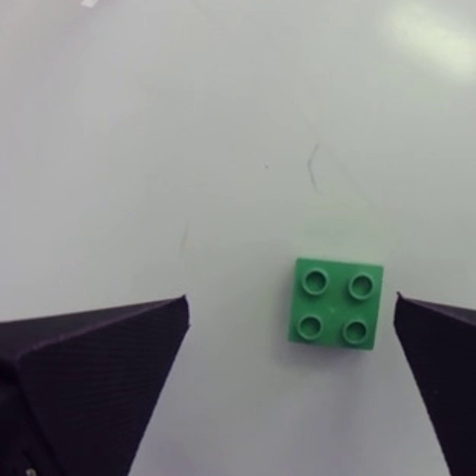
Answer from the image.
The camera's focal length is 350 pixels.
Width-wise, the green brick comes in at 0.032 m.
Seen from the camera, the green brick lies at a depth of 0.123 m.
